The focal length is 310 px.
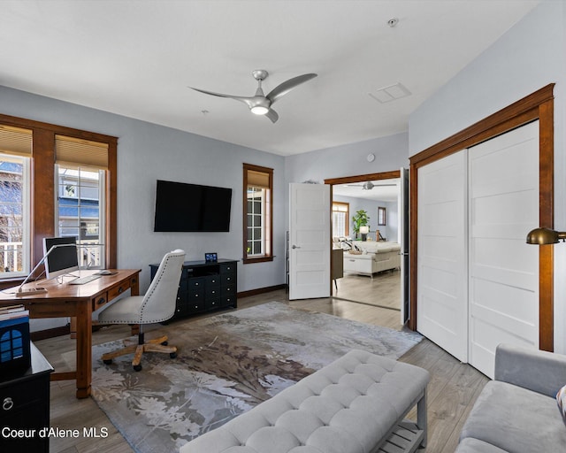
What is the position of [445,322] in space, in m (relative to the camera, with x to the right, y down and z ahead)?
(1.70, 1.00, 3.21)

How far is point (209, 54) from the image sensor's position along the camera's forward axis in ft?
8.69

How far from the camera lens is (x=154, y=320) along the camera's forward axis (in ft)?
9.53

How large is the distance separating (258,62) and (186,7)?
81 cm

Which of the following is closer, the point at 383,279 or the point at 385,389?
the point at 385,389

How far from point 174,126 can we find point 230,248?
218 cm

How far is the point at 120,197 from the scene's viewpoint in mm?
4121

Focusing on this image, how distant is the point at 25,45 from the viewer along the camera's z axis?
8.24 feet

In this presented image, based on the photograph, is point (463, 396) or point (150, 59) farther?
point (150, 59)

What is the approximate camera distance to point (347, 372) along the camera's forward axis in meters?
1.75

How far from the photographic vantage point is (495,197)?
2.53m

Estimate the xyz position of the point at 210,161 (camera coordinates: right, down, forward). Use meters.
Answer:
(-1.21, -1.09, 5.15)

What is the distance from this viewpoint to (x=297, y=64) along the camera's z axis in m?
2.79

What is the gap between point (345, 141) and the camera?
5320 millimetres

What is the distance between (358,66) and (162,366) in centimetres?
331

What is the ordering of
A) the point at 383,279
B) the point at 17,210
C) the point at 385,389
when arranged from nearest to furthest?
the point at 385,389
the point at 17,210
the point at 383,279

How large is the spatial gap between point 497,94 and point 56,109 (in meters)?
4.52

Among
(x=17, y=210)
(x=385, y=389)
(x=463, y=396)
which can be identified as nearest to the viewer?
(x=385, y=389)

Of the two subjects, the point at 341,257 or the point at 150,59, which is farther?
the point at 341,257

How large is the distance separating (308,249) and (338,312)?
4.39 feet

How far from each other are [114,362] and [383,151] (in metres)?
4.58

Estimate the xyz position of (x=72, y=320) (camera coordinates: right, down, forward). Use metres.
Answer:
(-2.30, 1.03, 3.35)

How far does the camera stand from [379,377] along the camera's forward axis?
169 centimetres
